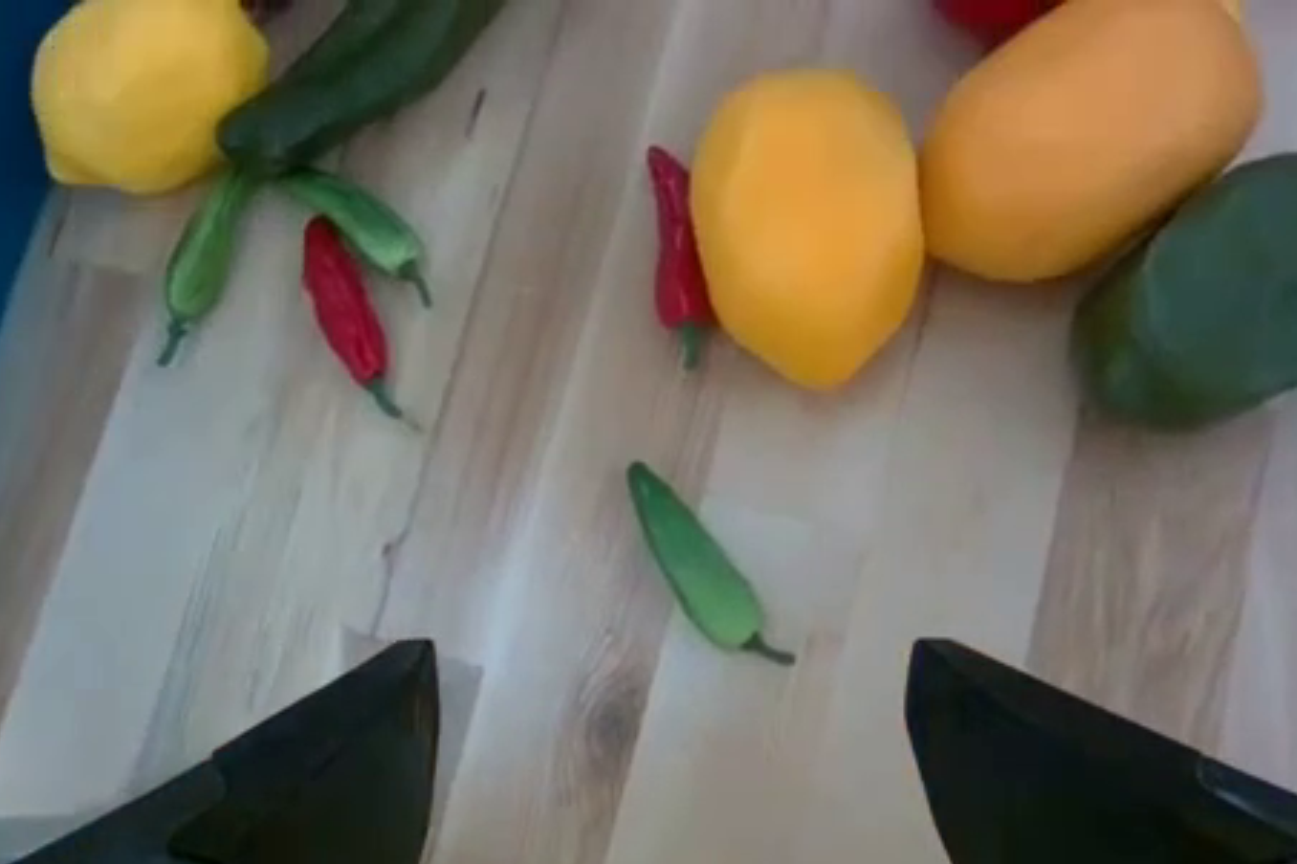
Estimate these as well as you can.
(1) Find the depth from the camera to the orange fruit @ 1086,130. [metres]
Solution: Roughly 0.199 metres
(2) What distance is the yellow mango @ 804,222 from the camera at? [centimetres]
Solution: Roughly 20.7 centimetres
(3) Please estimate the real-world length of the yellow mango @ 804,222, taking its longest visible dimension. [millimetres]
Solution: Roughly 75 millimetres
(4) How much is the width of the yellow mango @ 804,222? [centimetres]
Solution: Roughly 5.0 centimetres
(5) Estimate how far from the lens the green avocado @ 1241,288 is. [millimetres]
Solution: Roughly 195 millimetres
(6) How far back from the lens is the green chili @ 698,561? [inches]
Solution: Roughly 9.2 inches
